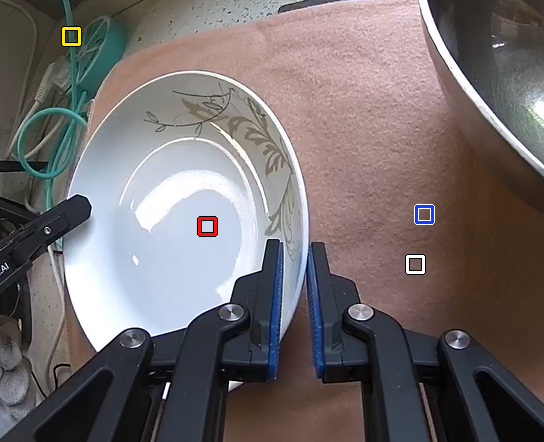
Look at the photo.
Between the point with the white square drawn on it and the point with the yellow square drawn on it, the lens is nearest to the point with the white square drawn on it.
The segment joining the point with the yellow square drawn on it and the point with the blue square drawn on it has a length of 33.6 cm.
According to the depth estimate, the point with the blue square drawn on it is 12.1 cm from the camera.
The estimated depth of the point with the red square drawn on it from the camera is 15.5 cm.
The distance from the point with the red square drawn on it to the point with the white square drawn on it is 9.7 cm.
